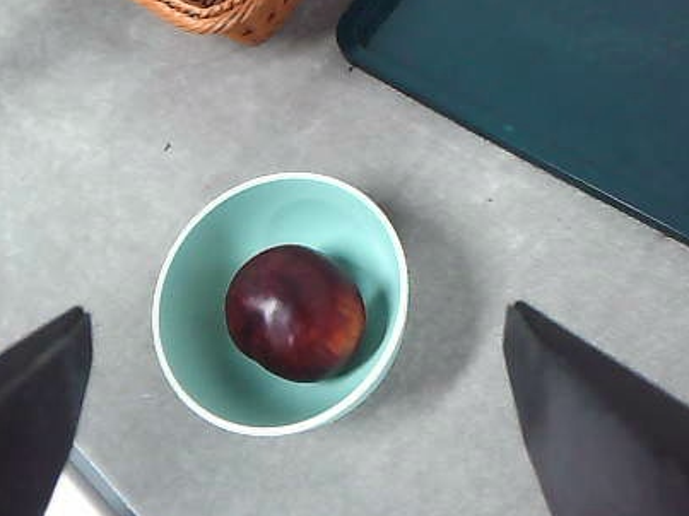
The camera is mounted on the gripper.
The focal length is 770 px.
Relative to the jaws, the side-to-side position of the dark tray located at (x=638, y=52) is 17.5 cm right.
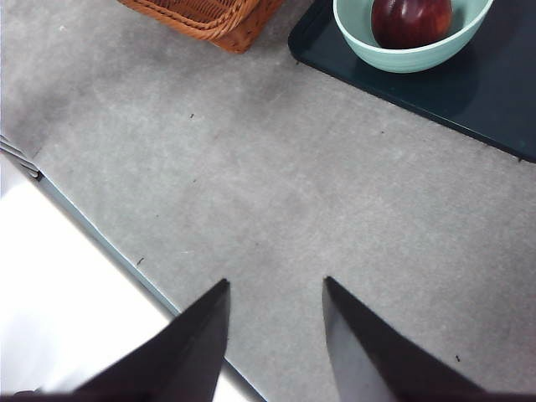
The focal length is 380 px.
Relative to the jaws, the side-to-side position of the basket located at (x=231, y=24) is 3.9 cm left.
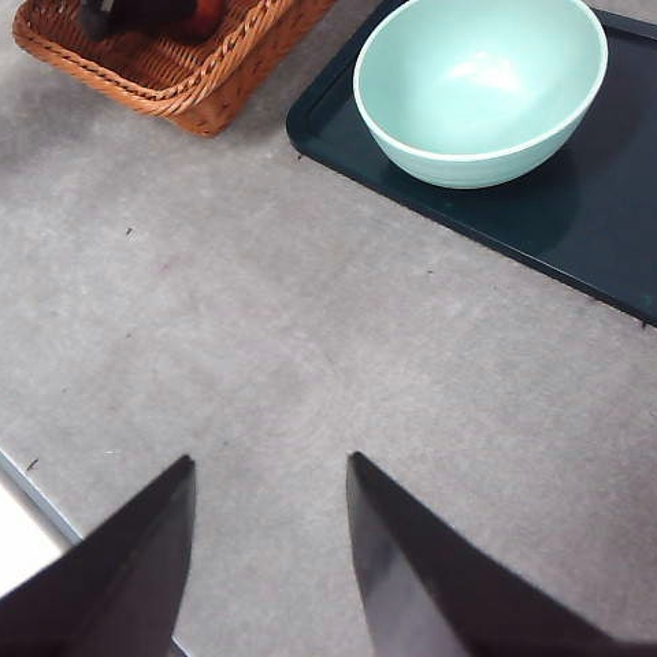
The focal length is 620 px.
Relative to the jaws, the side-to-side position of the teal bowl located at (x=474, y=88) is 12.0 cm right.
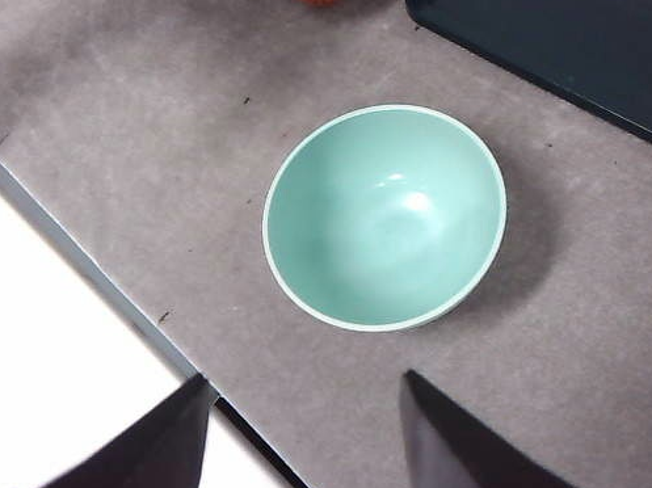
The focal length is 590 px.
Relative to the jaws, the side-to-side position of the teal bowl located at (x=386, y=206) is 4.8 cm right.
